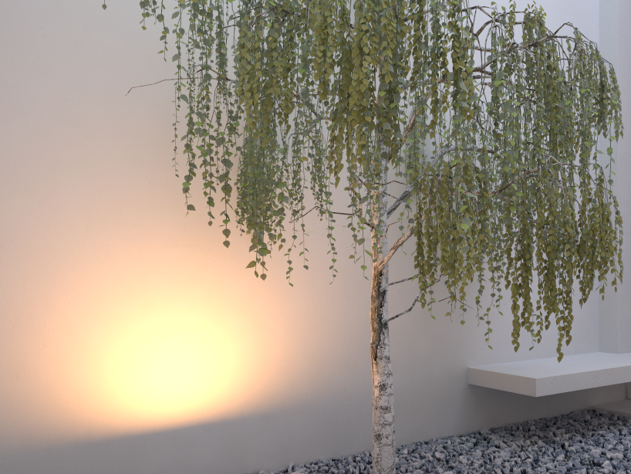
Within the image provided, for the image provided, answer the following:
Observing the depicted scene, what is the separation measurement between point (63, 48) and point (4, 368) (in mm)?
1376

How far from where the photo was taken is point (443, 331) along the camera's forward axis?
3.90 m

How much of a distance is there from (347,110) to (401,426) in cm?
211

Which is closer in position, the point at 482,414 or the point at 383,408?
the point at 383,408

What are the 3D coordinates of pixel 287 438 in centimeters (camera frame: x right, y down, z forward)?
(-13, 105, 353)

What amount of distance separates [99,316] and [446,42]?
199cm

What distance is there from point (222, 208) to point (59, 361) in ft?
3.14

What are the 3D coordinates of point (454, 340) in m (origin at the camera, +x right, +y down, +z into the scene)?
(0.83, 0.63, 3.92)

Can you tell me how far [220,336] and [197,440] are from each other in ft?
1.65

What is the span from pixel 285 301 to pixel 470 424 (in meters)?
1.41

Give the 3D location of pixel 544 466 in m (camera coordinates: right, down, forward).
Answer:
(1.11, 1.14, 3.00)

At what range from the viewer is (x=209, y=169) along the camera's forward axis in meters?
3.51

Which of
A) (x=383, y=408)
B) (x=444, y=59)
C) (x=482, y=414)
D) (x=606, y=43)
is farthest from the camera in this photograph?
(x=606, y=43)

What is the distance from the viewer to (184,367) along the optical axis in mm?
3398

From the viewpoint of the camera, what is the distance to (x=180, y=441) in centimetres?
337

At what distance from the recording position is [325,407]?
3.62 metres

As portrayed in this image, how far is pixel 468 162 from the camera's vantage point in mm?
2430

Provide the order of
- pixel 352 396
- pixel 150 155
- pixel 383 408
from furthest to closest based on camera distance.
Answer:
pixel 352 396 > pixel 150 155 > pixel 383 408

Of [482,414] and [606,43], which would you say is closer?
[482,414]

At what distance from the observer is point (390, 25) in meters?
2.11

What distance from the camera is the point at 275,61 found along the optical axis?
249cm

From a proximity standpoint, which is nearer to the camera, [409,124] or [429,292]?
[409,124]

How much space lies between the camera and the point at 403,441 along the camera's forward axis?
148 inches
